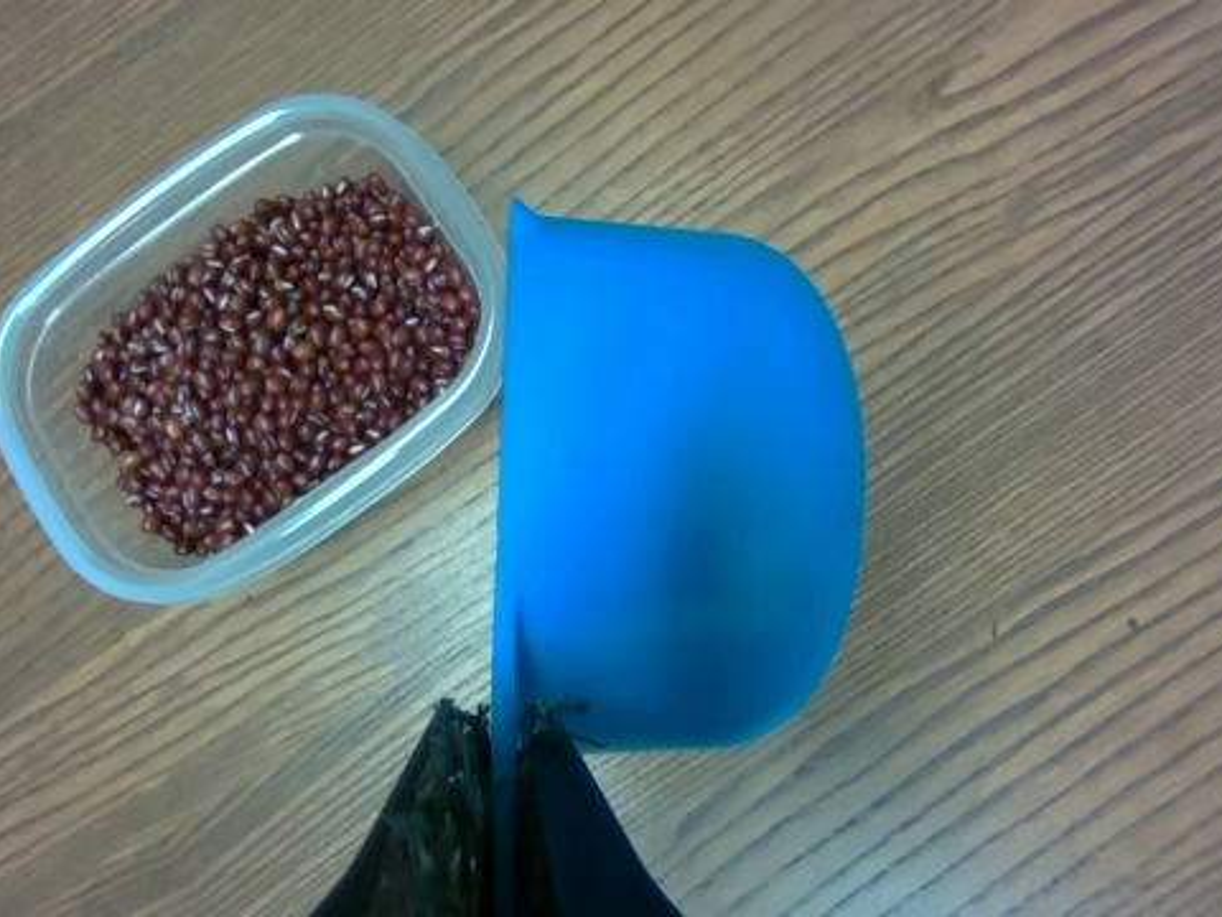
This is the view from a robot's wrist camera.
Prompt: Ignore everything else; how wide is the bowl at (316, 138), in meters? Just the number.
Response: 0.161

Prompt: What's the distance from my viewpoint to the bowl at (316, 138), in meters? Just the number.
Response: 0.258

